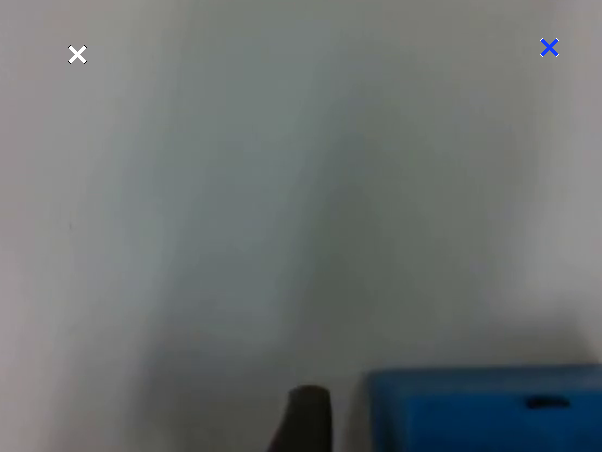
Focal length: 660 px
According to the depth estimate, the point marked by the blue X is 0.157 meters from the camera.
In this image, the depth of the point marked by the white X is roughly 0.173 meters.
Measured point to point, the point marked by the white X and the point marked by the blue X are 0.116 meters apart.
